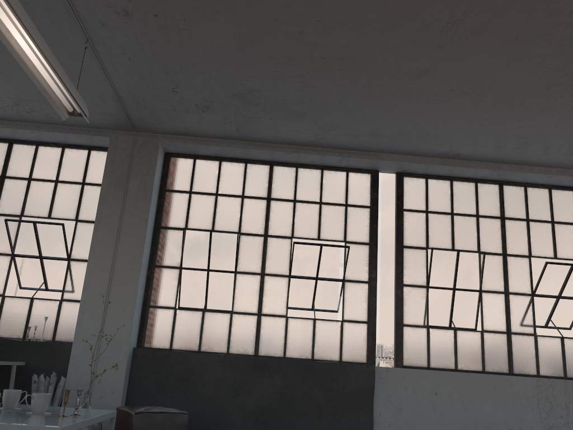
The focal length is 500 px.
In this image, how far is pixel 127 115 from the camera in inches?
206

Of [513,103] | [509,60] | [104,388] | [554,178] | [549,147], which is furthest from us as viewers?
[554,178]

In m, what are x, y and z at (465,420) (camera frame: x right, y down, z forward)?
(1.86, 1.99, 5.15)

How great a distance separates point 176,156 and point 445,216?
328 centimetres

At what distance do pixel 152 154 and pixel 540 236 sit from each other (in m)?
4.63

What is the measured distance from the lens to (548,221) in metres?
5.94

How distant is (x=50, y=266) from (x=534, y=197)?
18.8ft

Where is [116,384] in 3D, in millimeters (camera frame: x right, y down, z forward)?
(-1672, 1536, 4885)

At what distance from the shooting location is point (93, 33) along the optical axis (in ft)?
13.0

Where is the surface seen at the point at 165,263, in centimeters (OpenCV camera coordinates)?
(-136, 39, 556)

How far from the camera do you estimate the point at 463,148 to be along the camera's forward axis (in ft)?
17.9

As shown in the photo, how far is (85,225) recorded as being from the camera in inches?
222

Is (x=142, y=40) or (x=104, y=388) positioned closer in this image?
(x=142, y=40)

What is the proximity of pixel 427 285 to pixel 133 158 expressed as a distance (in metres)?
3.62

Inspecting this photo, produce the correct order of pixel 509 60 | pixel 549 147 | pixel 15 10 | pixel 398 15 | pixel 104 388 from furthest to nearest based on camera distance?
1. pixel 549 147
2. pixel 104 388
3. pixel 509 60
4. pixel 398 15
5. pixel 15 10

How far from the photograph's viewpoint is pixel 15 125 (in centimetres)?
556

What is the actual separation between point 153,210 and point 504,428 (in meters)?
4.40

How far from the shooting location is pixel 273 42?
392 centimetres

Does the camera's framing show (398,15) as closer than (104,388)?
Yes

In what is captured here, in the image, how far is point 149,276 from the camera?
548cm

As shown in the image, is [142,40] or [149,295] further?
[149,295]

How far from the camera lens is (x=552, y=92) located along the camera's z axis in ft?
14.2

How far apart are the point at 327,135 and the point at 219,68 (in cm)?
154
